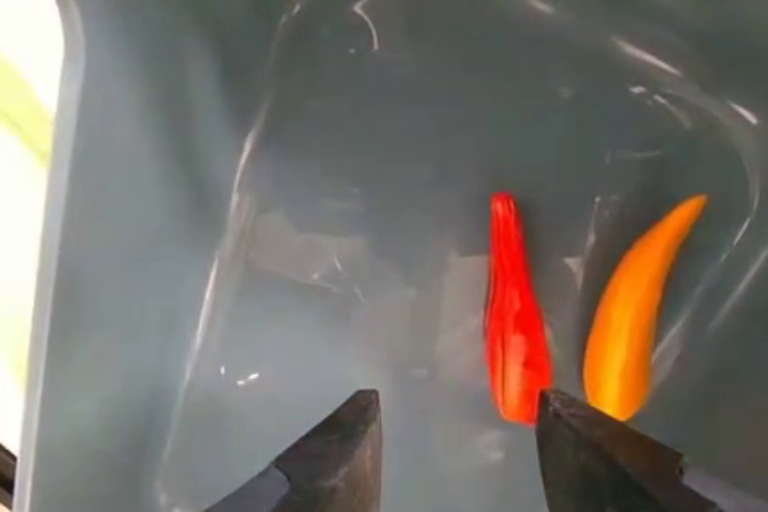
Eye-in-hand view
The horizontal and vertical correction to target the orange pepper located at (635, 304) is 39 mm right and 13 mm up.
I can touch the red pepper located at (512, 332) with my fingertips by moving 12 mm right, 7 mm up and 24 mm forward.
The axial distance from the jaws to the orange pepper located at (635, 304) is 25 mm.
